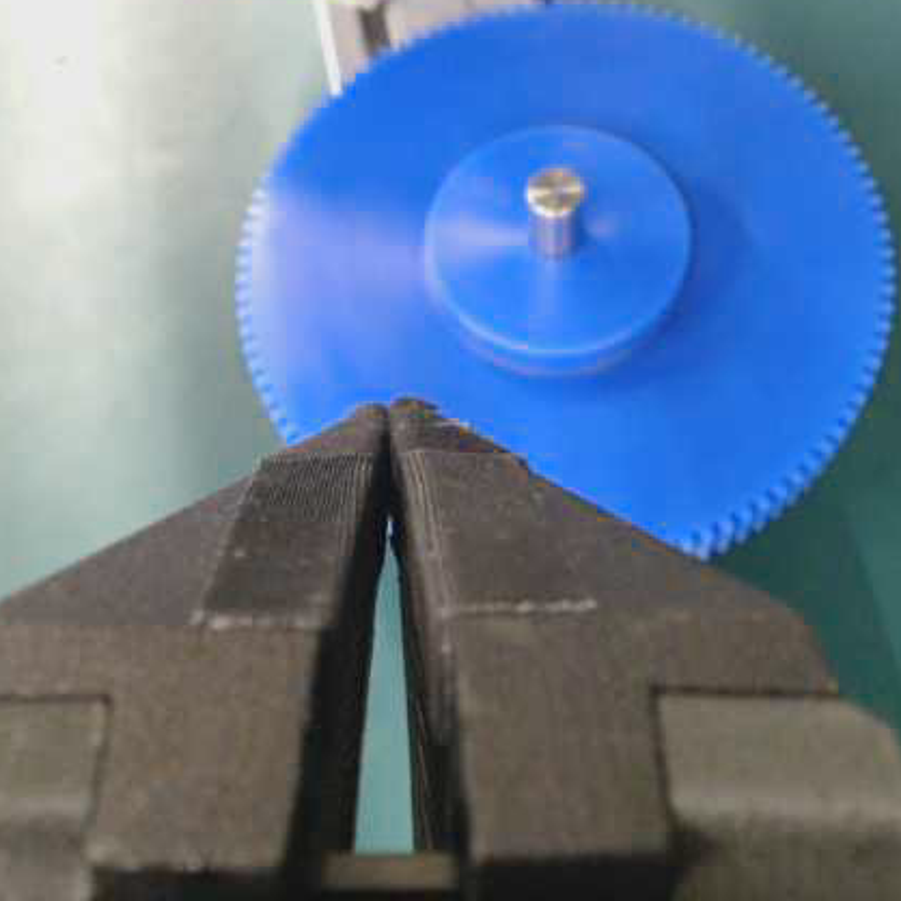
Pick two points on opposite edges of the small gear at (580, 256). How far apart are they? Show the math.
Actual span: about 14.3 cm
Opposite edges: (272, 171), (887, 341)
Span in the image = sqrt((887 - 272)^2 + (341 - 171)^2) = 638 px
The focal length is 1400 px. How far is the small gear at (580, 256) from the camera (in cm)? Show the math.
Depth = focal length * actual span / span in the image = 1400 * 14.3 / 638 = 31.4 cm
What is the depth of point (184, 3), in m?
0.42
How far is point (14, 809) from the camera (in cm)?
7.0
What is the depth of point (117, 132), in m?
0.40
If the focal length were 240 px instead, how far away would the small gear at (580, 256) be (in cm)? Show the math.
Depth = focal length * actual span / span in the image = 240 * 14.3 / 638 = 5.4 cm
